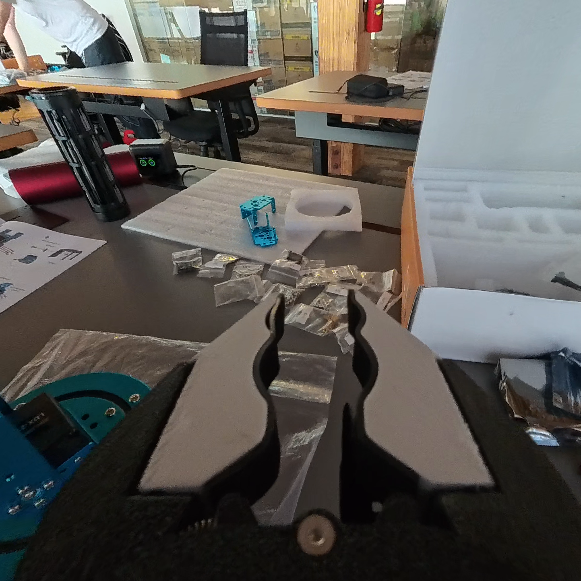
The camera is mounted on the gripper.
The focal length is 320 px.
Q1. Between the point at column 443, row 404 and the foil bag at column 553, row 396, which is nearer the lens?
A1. point at column 443, row 404

